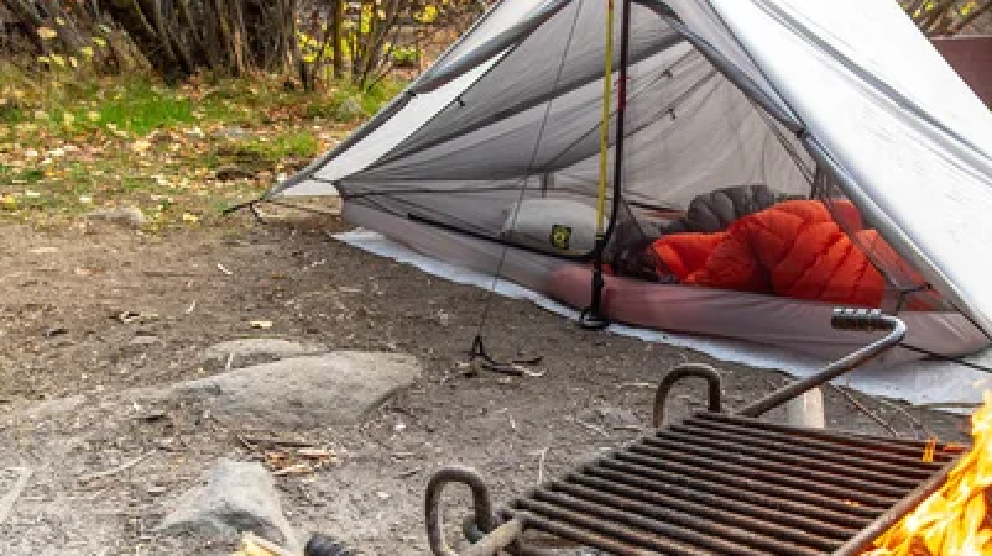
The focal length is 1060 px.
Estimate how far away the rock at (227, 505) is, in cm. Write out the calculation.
Endpoints: (156, 528), (300, 540)
Physical size ≈ 34.8 cm
Size in pixels = √((300 - 156)² + (540 - 528)²) = 144 px
Distance = focal length × physical size / size in pixels = 1060 × 34.8 / 144 = 256.2 cm
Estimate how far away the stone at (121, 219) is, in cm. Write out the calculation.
Endpoints: (88, 213), (148, 223)
Physical size ≈ 31.2 cm
Size in pixels = √((148 - 88)² + (223 - 213)²) = 61 px
Distance = focal length × physical size / size in pixels = 1060 × 31.2 / 61 = 542.2 cm
